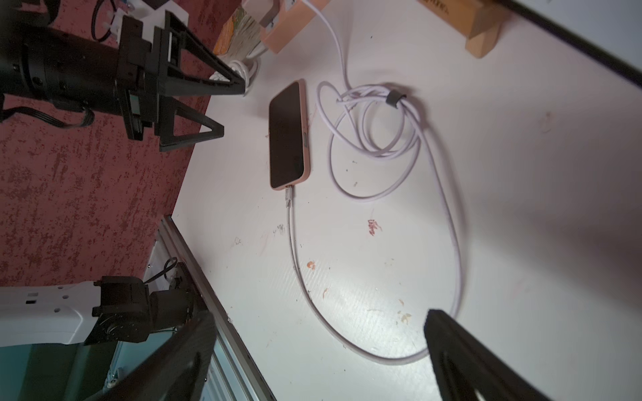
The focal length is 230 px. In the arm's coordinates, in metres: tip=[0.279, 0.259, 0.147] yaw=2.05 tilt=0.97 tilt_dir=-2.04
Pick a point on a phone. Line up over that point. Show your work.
Phone: at (288, 110)
Going straight down, the gripper lands at: (420, 294)
Offset right in the image ≈ -0.164 m
Offset up in the image ≈ 0.236 m
Image right, in the arm's axes = (cos(yaw), sin(yaw)) = (cos(2.05), sin(2.05)) = (-0.461, 0.887)
Image up, in the arm's axes = (-sin(yaw), cos(yaw)) = (-0.887, -0.461)
Move = offset right × image right + offset up × image up = -0.164 × (-0.461, 0.887) + 0.236 × (-0.887, -0.461) = (-0.134, -0.254) m
Target = tip + move = (0.279, 0.259) + (-0.134, -0.254) = (0.145, 0.005) m
Distance to move = √((-0.134)² + (-0.254)²) = 0.287 m
Lined up already (within 0.02 m)? 0.287 ≥ 0.02, so no
